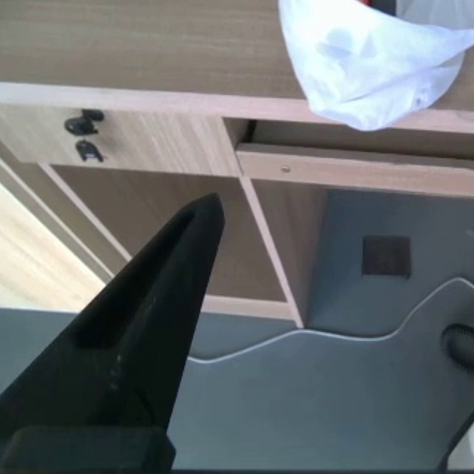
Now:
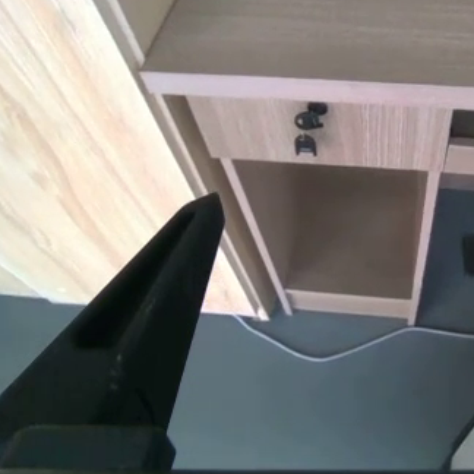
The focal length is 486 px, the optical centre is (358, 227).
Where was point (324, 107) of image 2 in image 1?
[99, 114]
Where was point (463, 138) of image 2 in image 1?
[255, 144]
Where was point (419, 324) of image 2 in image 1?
[308, 326]
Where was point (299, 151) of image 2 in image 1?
[84, 156]
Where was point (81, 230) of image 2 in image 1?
out of view
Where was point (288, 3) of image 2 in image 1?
[72, 9]
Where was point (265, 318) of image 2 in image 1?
hidden
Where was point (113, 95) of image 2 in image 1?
out of view
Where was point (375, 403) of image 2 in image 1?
[254, 404]
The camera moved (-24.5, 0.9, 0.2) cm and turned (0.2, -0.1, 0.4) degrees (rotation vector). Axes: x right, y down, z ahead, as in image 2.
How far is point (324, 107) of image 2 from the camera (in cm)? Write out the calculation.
In image 1: (99, 114)
Lens distortion: small
Corrected for the turn = (99, 114) rotated by (-0.2, 0.1, -0.4) degrees = (100, 118)
Disparity in x = 100 - 324 = -224 px
Pixels from centre = 100 - 358 = -258 px
Depth = (focal length * move right - pixels from centre * move ahead) / disparity = (486 * (-24.5) - (-258) * 0.2) / (-224) = (-11907 - (-51.6)) / (-224) = -11855.4 / (-224) = 52.9 cm
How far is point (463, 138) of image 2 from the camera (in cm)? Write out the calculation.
In image 1: (255, 144)
Lens distortion: small
Corrected for the turn = (255, 144) rotated by (-0.2, 0.1, -0.4) degrees = (255, 146)
Disparity in x = 255 - 463 = -208 px
Pixels from centre = 255 - 358 = -103 px
Depth = (focal length * move right - pixels from centre * move ahead) / disparity = (486 * (-24.5) - (-103) * 0.2) / (-208) = (-11907 - (-20.6)) / (-208) = -11886.4 / (-208) = 57.1 cm
